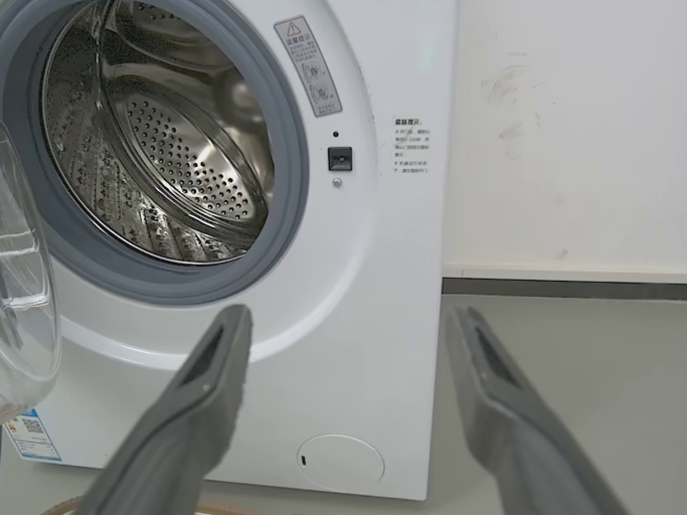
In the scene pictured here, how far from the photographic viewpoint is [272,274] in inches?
21.06

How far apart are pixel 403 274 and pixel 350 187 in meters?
0.098

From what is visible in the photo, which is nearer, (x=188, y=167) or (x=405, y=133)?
(x=405, y=133)

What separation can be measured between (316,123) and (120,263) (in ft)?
1.007

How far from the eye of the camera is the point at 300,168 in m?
0.476

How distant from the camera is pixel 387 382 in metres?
0.555

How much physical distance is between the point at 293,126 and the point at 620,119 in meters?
0.768

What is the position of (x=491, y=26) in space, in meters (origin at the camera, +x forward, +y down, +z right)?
(0.920, -0.414, 0.263)

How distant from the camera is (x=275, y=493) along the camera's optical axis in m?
0.694

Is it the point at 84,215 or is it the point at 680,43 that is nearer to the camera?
the point at 84,215

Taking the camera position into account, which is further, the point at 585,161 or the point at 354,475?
the point at 585,161

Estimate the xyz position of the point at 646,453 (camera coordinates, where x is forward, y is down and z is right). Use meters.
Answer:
(0.733, 0.297, 0.459)

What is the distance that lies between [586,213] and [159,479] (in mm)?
1111

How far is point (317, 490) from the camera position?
0.663m

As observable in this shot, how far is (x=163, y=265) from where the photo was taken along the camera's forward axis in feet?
2.046

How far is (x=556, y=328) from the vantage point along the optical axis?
3.368 ft

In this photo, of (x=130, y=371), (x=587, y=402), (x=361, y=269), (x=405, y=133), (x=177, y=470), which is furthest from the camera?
(x=587, y=402)

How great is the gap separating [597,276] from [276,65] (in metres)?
0.914

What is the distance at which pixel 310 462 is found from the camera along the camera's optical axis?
63.7 centimetres

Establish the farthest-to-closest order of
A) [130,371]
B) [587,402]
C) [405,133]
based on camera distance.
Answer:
[587,402]
[130,371]
[405,133]

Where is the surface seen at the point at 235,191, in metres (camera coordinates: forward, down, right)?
(0.907, -0.119, -0.196)

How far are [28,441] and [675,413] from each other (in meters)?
1.014

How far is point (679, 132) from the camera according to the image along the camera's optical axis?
95.0cm
